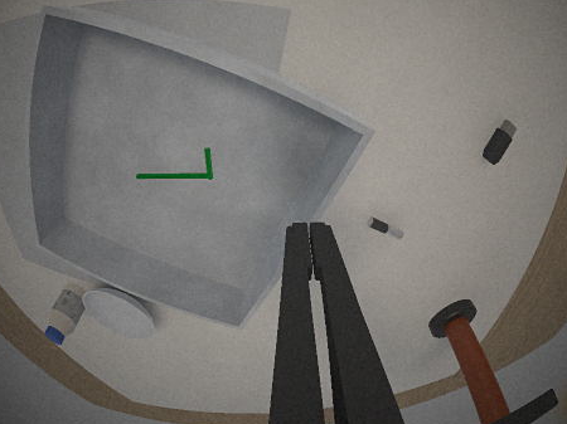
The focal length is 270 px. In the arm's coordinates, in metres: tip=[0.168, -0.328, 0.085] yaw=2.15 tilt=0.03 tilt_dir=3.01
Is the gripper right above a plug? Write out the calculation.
Plug: at (499, 142)
Spot straight below the gripper: (292, 139)
Gap right in the image ≈ 0.205 m
Gap up in the image ≈ 0.005 m
Image right, in the arm's axes = (cos(yaw), sin(yaw)) = (cos(2.15), sin(2.15)) = (-0.547, 0.837)
Image up, in the arm's axes = (-sin(yaw), cos(yaw)) = (-0.837, -0.547)
Move = gap right × image right + gap up × image up = 0.205 × (-0.547, 0.837) + 0.005 × (-0.837, -0.547) = (-0.116, 0.169) m
New position = tip + move = (0.168, -0.328) + (-0.116, 0.169) = (0.052, -0.159) m
Length of the move = √((-0.116)² + 0.169²) = 0.205 m
Lined up (within 0.02 m)? 0.205 ≥ 0.02, so no
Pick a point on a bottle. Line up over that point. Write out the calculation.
Bottle: at (66, 313)
Spot straight below the gripper: (292, 139)
Gap right in the image ≈ -0.321 m
Gap up in the image ≈ -0.208 m
Image right, in the arm's axes = (cos(yaw), sin(yaw)) = (cos(2.15), sin(2.15)) = (-0.547, 0.837)
Image up, in the arm's axes = (-sin(yaw), cos(yaw)) = (-0.837, -0.547)
Move = gap right × image right + gap up × image up = -0.321 × (-0.547, 0.837) + (-0.208) × (-0.837, -0.547) = (0.350, -0.155) m
New position = tip + move = (0.168, -0.328) + (0.350, -0.155) = (0.518, -0.483) m
Length of the move = √(0.350² + (-0.155)²) = 0.383 m
Lined up before moving (within 0.02 m)? 0.383 ≥ 0.02, so no
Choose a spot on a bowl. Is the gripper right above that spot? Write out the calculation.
Bowl: at (119, 313)
Spot straight below the gripper: (292, 139)
Gap right in the image ≈ -0.267 m
Gap up in the image ≈ -0.257 m
Image right, in the arm's axes = (cos(yaw), sin(yaw)) = (cos(2.15), sin(2.15)) = (-0.547, 0.837)
Image up, in the arm's axes = (-sin(yaw), cos(yaw)) = (-0.837, -0.547)
Move = gap right × image right + gap up × image up = -0.267 × (-0.547, 0.837) + (-0.257) × (-0.837, -0.547) = (0.361, -0.083) m
New position = tip + move = (0.168, -0.328) + (0.361, -0.083) = (0.529, -0.411) m
Length of the move = √(0.361² + (-0.083)²) = 0.370 m
Lined up (within 0.02 m)? 0.370 ≥ 0.02, so no
